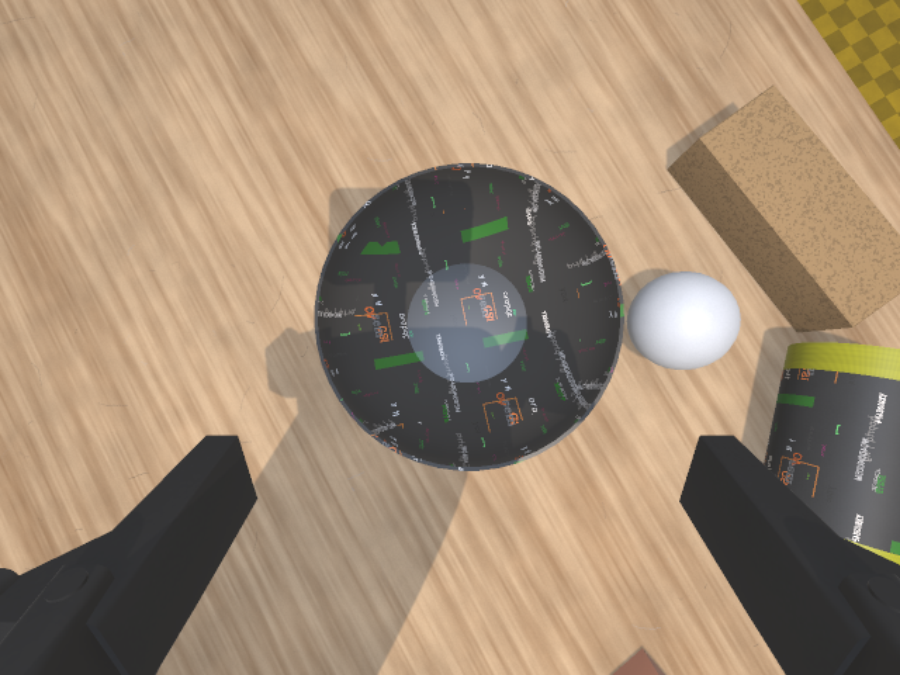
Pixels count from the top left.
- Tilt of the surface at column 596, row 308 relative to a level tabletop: 59 degrees
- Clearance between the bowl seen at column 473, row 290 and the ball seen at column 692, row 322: 1.6 centimeters
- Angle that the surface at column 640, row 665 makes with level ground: 90 degrees
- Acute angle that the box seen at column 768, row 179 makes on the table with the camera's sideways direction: 54 degrees
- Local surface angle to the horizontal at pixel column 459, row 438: 50 degrees
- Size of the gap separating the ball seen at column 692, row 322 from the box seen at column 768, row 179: 3.9 centimeters
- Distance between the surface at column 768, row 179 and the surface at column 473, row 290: 17.8 centimeters
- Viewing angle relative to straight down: 4 degrees
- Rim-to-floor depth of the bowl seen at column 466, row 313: 4.9 centimeters
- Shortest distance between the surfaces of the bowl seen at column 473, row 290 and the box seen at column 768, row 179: 8.5 centimeters
